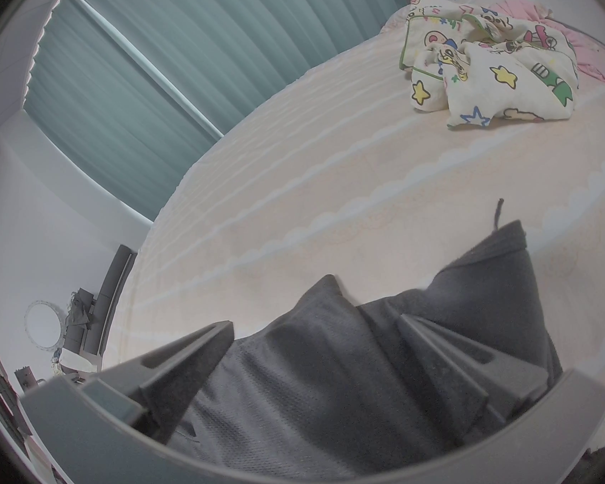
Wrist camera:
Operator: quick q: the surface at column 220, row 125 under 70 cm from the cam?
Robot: no
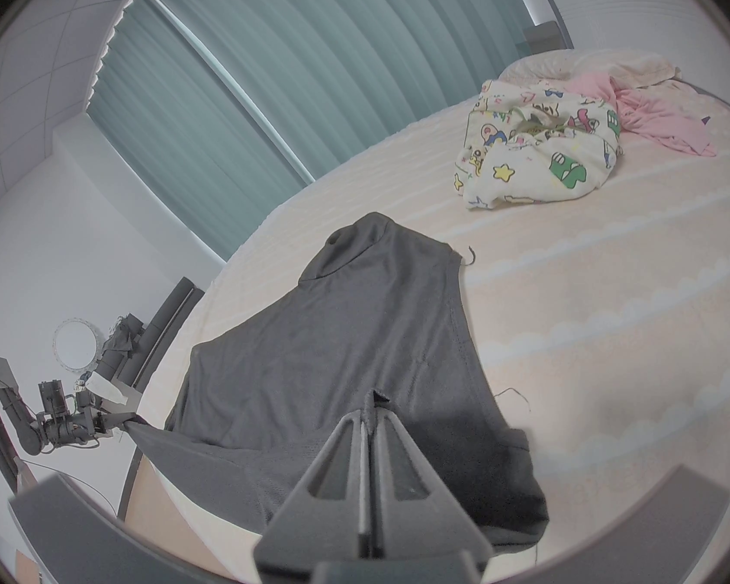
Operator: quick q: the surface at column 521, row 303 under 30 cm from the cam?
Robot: yes
